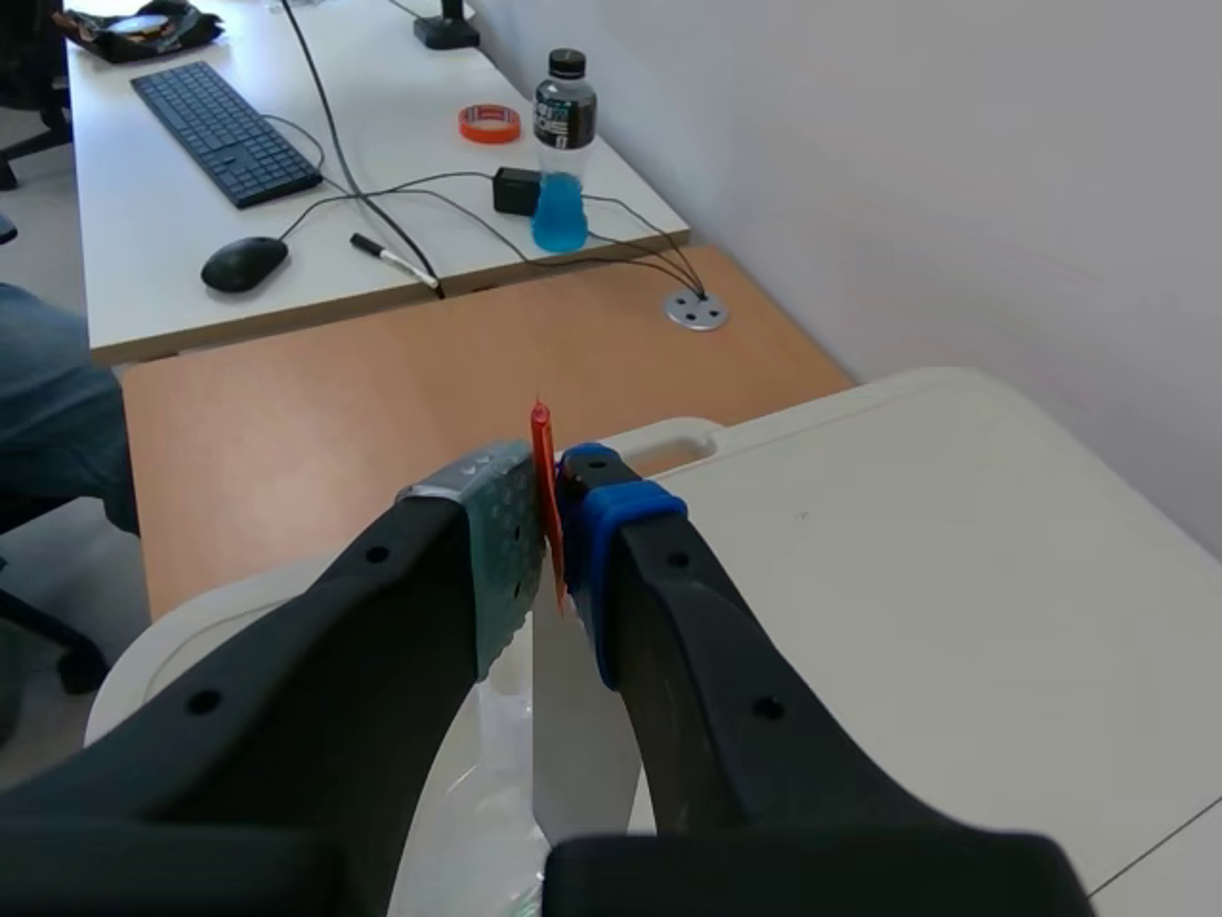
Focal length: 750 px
If the bottle at (558, 182) is struck on the side facing away from the mouse, which way does it get knocked from the camera's view, left or right?
Left.
If the wrist camera rolled 180 degrees about its lens axis, on which side of the bottle at (558, 182) would the mouse appear, right or left?
Right.
